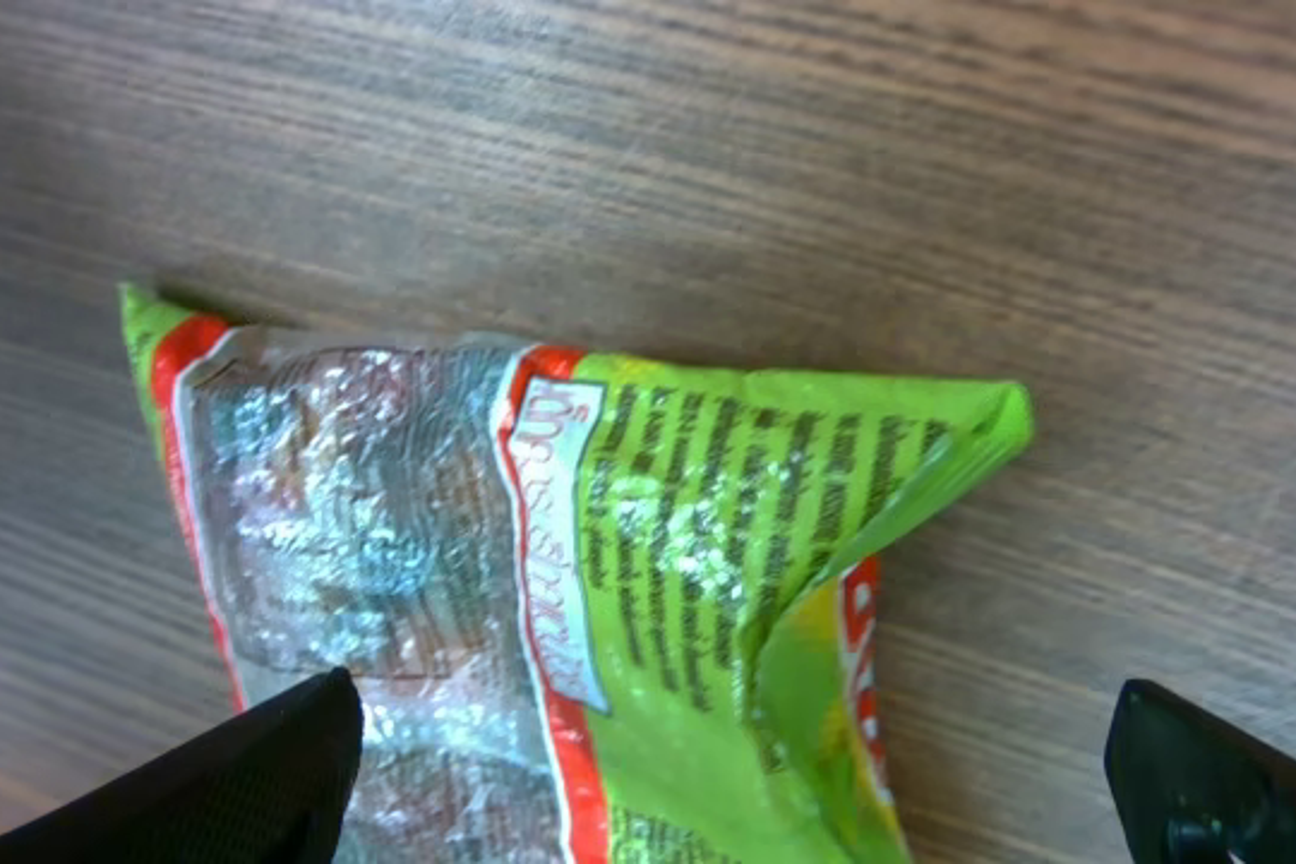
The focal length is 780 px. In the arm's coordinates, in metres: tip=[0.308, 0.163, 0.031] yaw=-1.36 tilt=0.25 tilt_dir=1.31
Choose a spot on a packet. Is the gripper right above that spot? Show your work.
Packet: pixel (541, 529)
Going straight down, the gripper lands at: (742, 688)
Gap right in the picture ≈ -0.030 m
Gap up in the picture ≈ 0.017 m
Picture right, in the arm's axes = (cos(yaw), sin(yaw)) = (cos(-1.36), sin(-1.36)) = (0.209, -0.978)
Picture up, in the arm's axes = (-sin(yaw), cos(yaw)) = (0.978, 0.209)
Move = gap right · picture right + gap up · picture up = -0.030 · (0.209, -0.978) + 0.017 · (0.978, 0.209) = (0.010, 0.033) m
New position = tip + move = (0.308, 0.163) + (0.010, 0.033) = (0.318, 0.196) m
Length of the move = √(0.010² + 0.033²) = 0.034 m
Lined up (within 0.02 m)? 0.034 ≥ 0.02, so no
